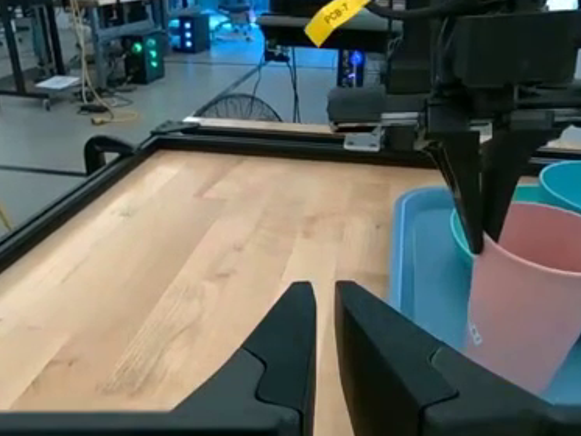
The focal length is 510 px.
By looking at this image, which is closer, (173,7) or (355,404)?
(355,404)

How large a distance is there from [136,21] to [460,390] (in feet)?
16.428

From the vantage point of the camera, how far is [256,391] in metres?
0.062

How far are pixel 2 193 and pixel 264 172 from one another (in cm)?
222.9

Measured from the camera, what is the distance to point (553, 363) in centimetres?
31.9

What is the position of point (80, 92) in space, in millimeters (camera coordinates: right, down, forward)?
(-1747, -1042, 4093)

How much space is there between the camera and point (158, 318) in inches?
15.70

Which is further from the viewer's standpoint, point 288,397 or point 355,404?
point 355,404

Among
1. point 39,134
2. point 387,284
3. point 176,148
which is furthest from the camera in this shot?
point 39,134

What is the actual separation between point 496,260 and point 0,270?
41.2cm

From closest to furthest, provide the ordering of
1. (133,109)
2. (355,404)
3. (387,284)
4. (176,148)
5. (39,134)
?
(355,404)
(387,284)
(176,148)
(39,134)
(133,109)

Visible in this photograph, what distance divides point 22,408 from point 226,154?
47.9cm

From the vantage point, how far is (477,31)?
0.236m

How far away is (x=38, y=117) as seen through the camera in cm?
358.8

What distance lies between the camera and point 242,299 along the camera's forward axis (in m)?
0.426

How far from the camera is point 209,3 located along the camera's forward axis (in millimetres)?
4839

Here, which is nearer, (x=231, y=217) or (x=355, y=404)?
(x=355, y=404)

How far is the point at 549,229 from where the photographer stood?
33.5cm

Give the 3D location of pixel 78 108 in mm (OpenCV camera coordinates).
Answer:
(-1642, -851, 3822)

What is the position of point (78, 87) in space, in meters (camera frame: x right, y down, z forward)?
(-1.762, -1.082, 4.096)

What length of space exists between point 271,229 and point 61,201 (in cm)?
23.8

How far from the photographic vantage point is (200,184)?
636 mm

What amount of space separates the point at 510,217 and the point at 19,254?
1.401ft
